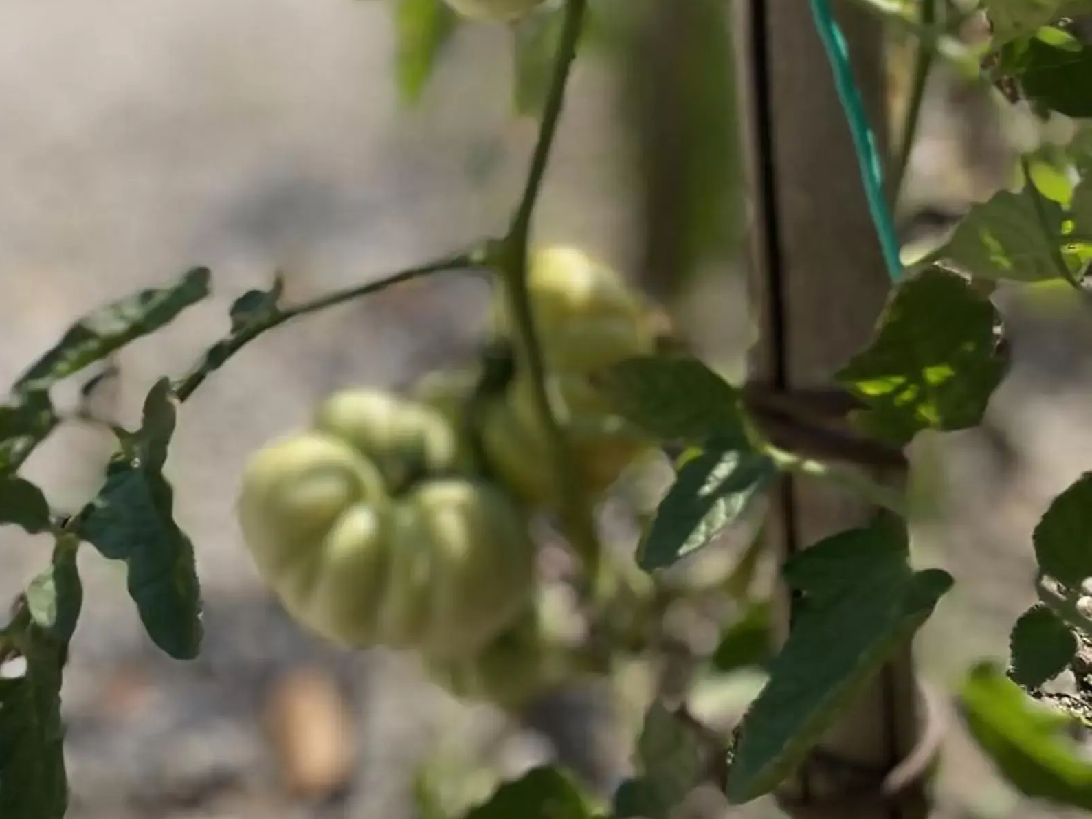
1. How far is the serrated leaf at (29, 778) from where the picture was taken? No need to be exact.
approx. 56 cm
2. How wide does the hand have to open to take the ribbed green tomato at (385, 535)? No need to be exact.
approx. 8 cm
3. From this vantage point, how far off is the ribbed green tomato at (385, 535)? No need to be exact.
approx. 73 cm
